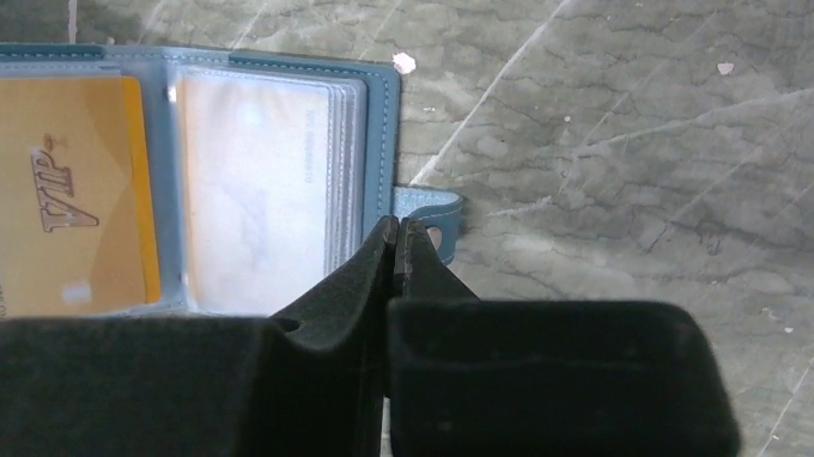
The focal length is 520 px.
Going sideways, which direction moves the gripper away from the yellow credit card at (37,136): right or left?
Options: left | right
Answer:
right
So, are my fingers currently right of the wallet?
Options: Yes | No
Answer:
Yes
